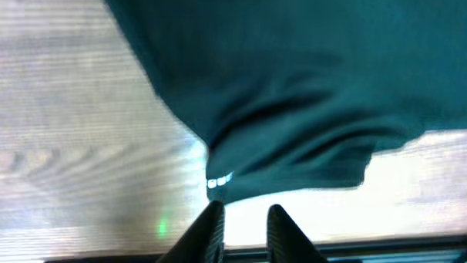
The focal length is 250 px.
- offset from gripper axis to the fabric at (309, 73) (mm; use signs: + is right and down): (40, -31)
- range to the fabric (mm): 160
